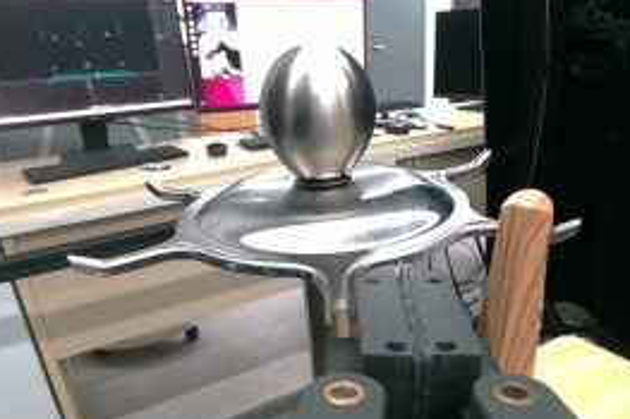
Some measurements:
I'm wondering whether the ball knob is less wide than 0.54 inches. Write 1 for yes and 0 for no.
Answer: 0
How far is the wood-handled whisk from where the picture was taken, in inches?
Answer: 5 inches.
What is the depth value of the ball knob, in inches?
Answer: 5 inches.
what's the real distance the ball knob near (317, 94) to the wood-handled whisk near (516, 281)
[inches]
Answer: 3 inches.
